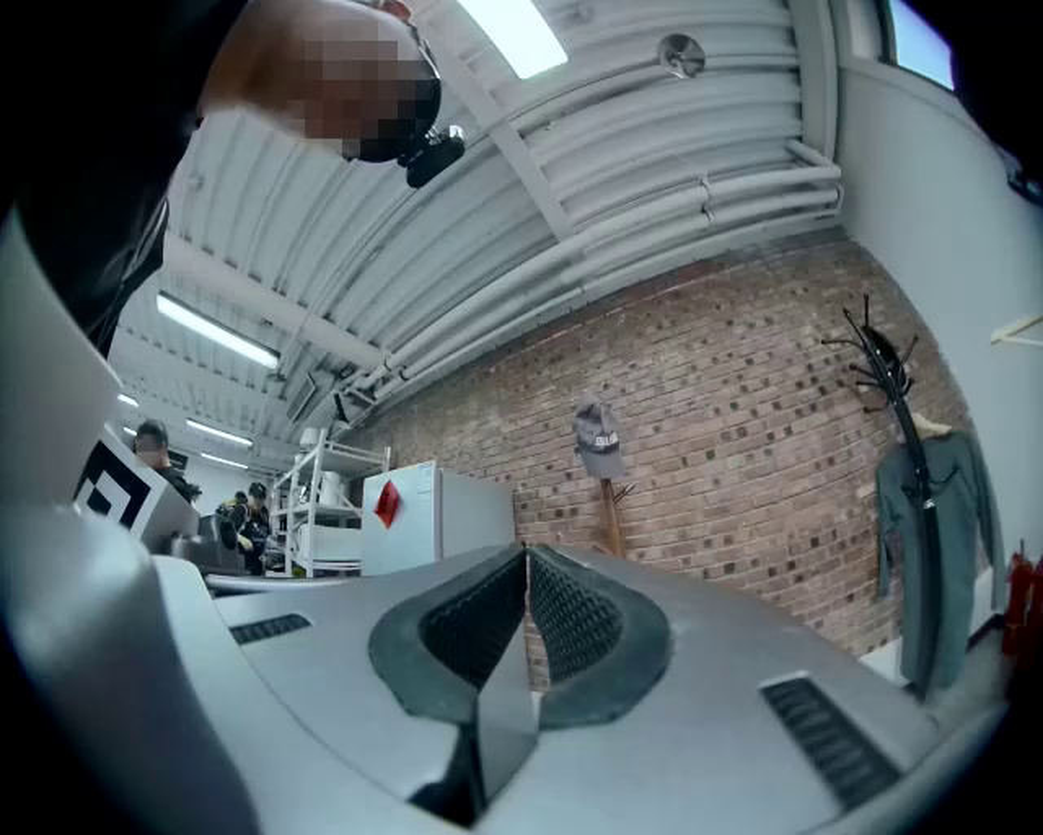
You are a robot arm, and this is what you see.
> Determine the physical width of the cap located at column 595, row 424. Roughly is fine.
About 5 in
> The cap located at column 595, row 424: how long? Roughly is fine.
About 10 in
